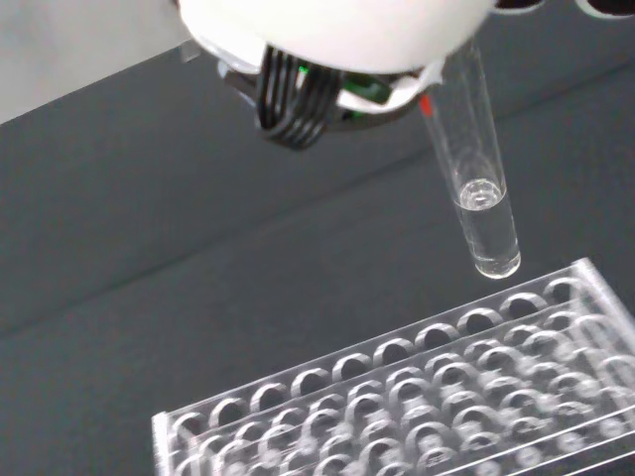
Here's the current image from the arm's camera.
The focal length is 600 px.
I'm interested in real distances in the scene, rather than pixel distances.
(1) Now find how far the point at 29,239 is from the point at 253,138.
Solution: That's roughly 9.1 in.
(2) distance camera the point at 513,331
Solution: That's 14.5 in.
(3) Guess how far the point at 313,239 is from the lens.
Solution: Maybe 18.7 in.
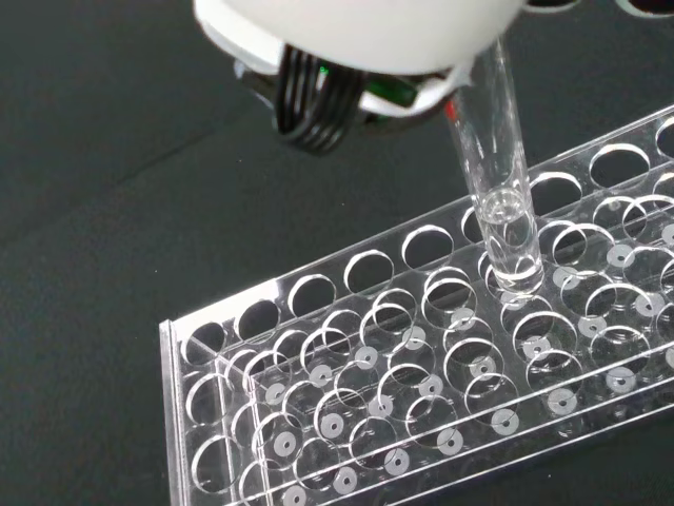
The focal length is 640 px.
(4) Now find how far the point at 33,18 is from the point at 42,132.
Solution: That's roughly 6.3 in.
(5) distance camera the point at 61,91
Solution: That's 20.0 in.
(6) Guess how far the point at 130,293 is from the lens.
Solution: Maybe 14.9 in.
